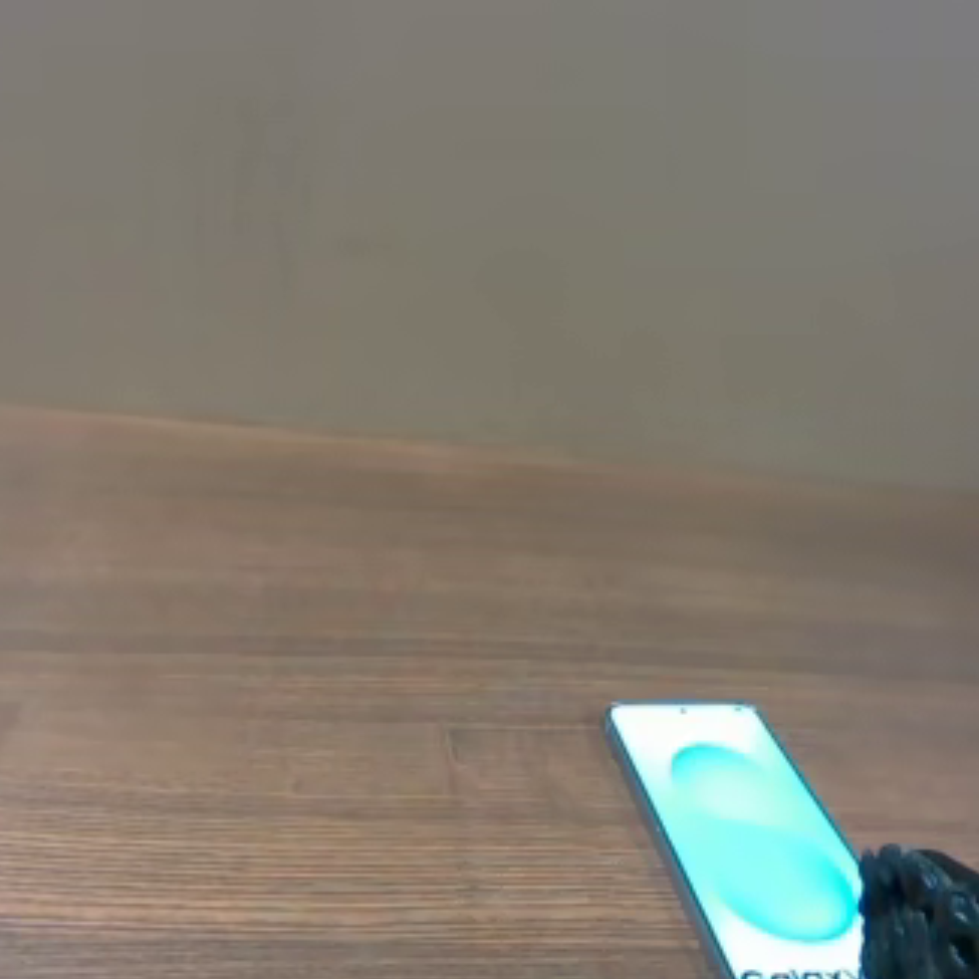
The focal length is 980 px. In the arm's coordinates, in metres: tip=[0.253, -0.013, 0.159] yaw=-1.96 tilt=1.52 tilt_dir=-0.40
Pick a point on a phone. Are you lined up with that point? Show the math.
Phone: pixel (754, 847)
Where the gripper would land if it went straight down: below the image
Error right in the image ~ 0.142 m
Error up in the image ~ 0.184 m
Image right, in the arm's axes = (cos(yaw), sin(yaw)) = (cos(-1.96), sin(-1.96)) = (-0.379, -0.925)
Image up, in the arm's axes = (-sin(yaw), cos(yaw)) = (0.925, -0.379)
Move = error right * image right + error up * image up = 0.142 * (-0.379, -0.925) + 0.184 * (0.925, -0.379) = (0.116, -0.201) m
New position = tip + move = (0.253, -0.013) + (0.116, -0.201) = (0.369, -0.214) m
Length of the move = sqrt(0.116**2 + (-0.201)**2) = 0.232 m
Lined up (within 0.02 m)? 0.232 >= 0.02, so no
